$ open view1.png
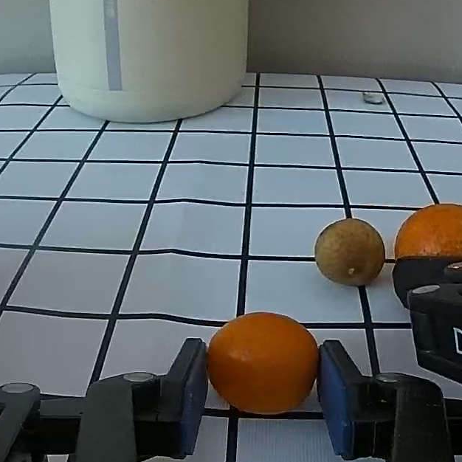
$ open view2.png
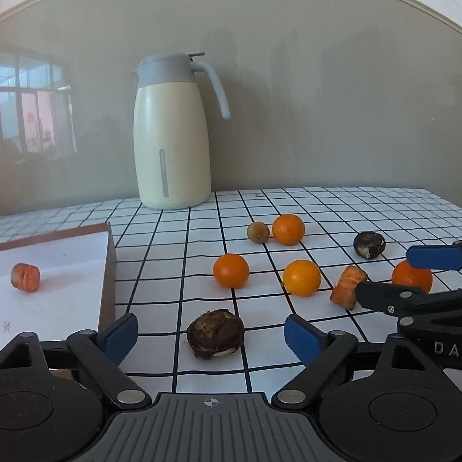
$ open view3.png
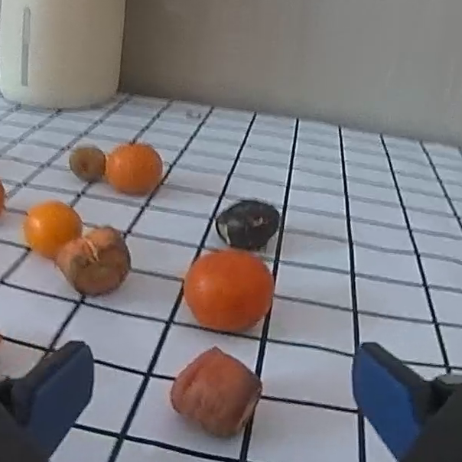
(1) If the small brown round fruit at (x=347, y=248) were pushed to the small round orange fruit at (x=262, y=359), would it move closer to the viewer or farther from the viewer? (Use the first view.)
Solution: closer
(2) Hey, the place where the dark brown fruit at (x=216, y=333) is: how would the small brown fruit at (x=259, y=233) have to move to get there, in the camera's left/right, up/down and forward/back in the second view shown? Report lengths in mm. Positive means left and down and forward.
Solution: (54, 77, -148)
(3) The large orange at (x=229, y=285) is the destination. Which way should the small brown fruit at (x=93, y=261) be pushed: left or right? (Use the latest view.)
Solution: right
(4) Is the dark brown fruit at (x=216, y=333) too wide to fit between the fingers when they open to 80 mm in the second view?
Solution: No.
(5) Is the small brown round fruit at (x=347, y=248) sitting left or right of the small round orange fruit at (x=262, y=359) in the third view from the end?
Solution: right
